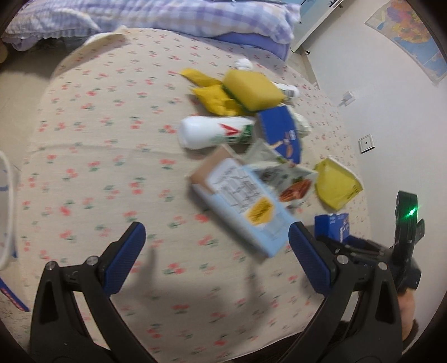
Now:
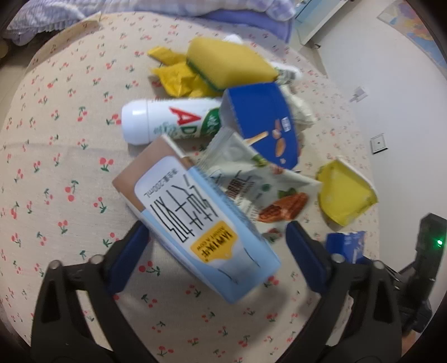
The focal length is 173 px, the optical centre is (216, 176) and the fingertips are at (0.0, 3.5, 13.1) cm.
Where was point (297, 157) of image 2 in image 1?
[299, 158]
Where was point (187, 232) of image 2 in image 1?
[242, 206]
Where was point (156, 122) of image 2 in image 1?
[210, 133]
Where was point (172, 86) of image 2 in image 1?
[215, 107]
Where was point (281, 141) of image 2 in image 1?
[290, 146]
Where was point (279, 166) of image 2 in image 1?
[293, 162]
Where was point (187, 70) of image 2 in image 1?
[223, 94]
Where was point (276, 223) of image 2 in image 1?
[291, 201]
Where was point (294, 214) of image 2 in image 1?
[302, 194]
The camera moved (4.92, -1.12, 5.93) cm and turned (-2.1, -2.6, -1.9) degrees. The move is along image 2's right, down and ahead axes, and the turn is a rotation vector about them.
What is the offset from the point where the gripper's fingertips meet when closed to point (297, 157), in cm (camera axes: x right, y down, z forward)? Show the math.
Match in image 1: (299, 158)
Lens distortion: too large to triangulate
Depth ≈ 16.5 cm
Right of the camera ≈ 8.4 cm
Down from the camera ≈ -1.9 cm
From the fingertips = (right, down, depth) − fingertips = (8.4, -1.9, 16.5) − (0.0, 3.5, 13.1) = (8.4, -5.4, 3.4) cm
Between the fingers? no
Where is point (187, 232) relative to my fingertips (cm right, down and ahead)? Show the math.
Match in image 1: (242, 206)
Lens distortion: small
Without the rotation = (242, 206) rotated by (2.1, 2.6, 1.9) degrees = (249, 201)
Parallax in x = 249 − 187 = 62 px
Pixels from centre = 249 − 216 = 33 px
Depth = (focal length × move right − pixels from centre × move ahead) / parallax = (173 × 4.92 − 33 × 5.93) / 62 = (851.16 − 195.69) / 62 = 655.47 / 62 = 10.6 cm
Right of the camera ≈ -1.9 cm
Down from the camera ≈ 3.6 cm
From the fingertips = (right, down, depth) − fingertips = (-1.9, 3.6, 10.6) − (0.0, 3.5, 13.1) = (-1.9, 0.1, -2.5) cm
Between the fingers? yes
